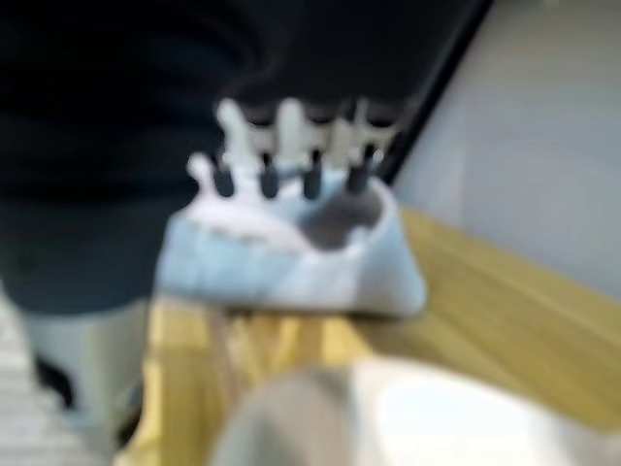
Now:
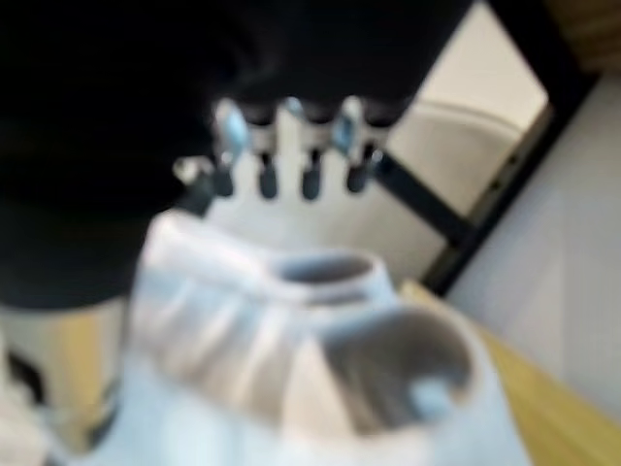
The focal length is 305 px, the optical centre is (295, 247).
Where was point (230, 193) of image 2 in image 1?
on the gripper
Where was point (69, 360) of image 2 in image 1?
on the gripper
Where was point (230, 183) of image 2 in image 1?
on the gripper
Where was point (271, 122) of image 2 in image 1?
on the gripper
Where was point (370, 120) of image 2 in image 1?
on the gripper
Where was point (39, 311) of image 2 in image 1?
on the gripper
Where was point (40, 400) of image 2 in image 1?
on the gripper
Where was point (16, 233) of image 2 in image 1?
on the gripper
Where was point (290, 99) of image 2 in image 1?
on the gripper
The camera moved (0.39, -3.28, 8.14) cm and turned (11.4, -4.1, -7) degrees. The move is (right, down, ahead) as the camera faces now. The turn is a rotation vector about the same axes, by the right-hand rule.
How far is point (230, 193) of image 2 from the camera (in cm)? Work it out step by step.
Match in image 1: it moves with the camera, so can't triangulate
Depth: about 15.8 cm
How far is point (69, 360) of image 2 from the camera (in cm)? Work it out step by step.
Match in image 1: it moves with the camera, so can't triangulate
Depth: about 6.9 cm
